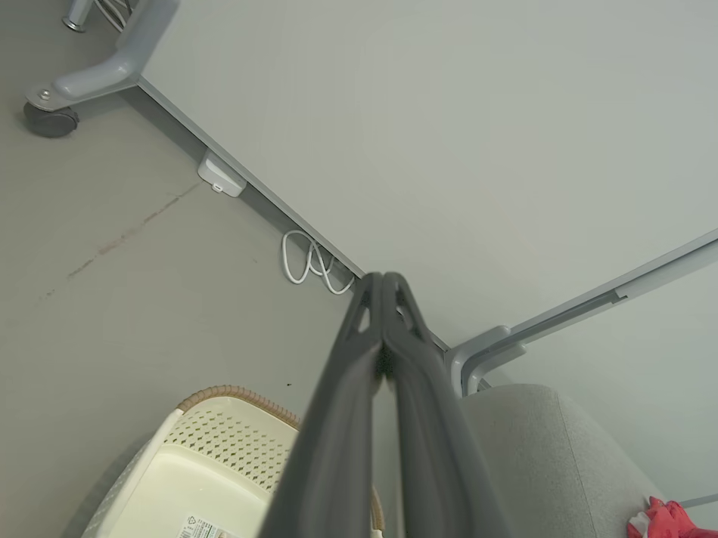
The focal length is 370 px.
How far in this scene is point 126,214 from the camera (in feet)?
2.005

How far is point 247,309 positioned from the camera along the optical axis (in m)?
0.682

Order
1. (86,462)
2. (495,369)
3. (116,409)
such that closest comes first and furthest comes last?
(86,462), (116,409), (495,369)

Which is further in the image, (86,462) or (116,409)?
(116,409)

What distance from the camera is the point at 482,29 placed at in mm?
533

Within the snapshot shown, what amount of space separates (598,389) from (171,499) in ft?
3.328

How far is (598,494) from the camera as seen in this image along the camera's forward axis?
487 mm

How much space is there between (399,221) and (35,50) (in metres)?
0.710

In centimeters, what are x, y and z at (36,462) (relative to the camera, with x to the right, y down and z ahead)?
(-33.2, 20.0, 39.8)

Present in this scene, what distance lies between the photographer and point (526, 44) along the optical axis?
53.1 centimetres

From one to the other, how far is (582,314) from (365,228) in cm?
54.3

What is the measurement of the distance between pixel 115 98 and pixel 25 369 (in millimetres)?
524

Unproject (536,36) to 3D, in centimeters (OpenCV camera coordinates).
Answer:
(27.0, -35.6, 52.3)

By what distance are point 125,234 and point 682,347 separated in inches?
46.69

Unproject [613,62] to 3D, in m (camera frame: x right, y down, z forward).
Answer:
(0.396, -0.323, 0.520)

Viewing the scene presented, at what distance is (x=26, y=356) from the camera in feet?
1.433

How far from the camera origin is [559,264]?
0.756 meters

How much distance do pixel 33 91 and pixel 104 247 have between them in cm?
24.0

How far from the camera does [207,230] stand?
0.711 m

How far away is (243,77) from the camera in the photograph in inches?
25.48

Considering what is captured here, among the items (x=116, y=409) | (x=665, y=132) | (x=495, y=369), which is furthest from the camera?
(x=495, y=369)

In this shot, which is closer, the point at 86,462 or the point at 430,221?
the point at 86,462
